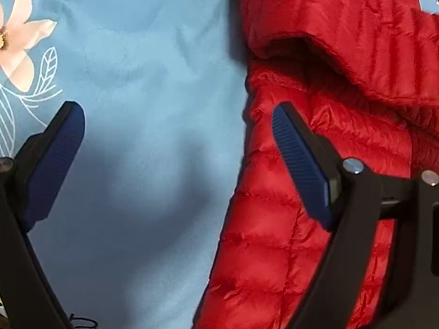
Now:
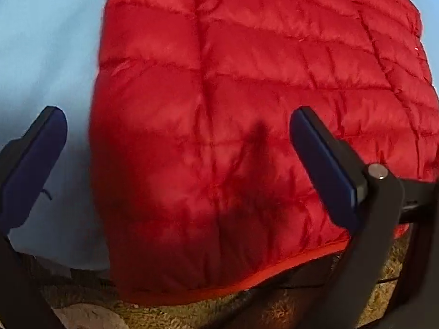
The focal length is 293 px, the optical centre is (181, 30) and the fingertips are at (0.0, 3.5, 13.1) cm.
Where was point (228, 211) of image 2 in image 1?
out of view
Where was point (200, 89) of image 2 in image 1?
[280, 305]
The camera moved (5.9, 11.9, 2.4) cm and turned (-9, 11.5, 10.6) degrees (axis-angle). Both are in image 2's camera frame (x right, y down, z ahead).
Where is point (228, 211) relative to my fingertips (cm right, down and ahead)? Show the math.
Match in image 1: out of view, so can't triangulate
Depth ≈ 10.7 cm
Right of the camera ≈ 2.0 cm
Down from the camera ≈ 7.7 cm
From the fingertips = (right, down, depth) - fingertips = (2.0, 7.7, 10.7) - (0.0, 3.5, 13.1) = (2.0, 4.2, -2.4) cm
Between the fingers? no
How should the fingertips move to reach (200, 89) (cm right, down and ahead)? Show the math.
Match in image 1: (280, 305)
Lens distortion: too large to triangulate
Depth ≈ 13.6 cm
Right of the camera = (x - centre x) × depth / focal length = (200 - 181) × 13.6 / 293 = 0.9 cm
Down from the camera = (y - centre y) × depth / focal length = (89 - 30) × 13.6 / 293 = 2.7 cm
From the fingertips = (right, down, depth) - fingertips = (0.9, 2.7, 13.6) - (0.0, 3.5, 13.1) = (0.9, -0.8, 0.5) cm
Between the fingers? maybe
